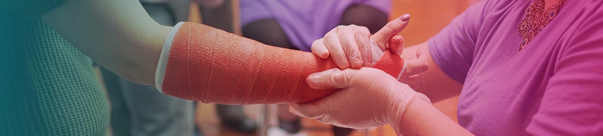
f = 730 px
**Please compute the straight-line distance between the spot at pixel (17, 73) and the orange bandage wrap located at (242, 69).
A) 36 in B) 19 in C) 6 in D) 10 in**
D

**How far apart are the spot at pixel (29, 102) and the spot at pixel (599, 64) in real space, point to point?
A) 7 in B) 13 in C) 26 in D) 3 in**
C

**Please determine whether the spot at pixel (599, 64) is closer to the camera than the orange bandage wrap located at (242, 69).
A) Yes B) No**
A

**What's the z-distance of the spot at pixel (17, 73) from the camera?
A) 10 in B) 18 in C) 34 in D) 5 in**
C

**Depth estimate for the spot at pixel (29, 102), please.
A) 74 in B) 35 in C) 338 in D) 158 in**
B

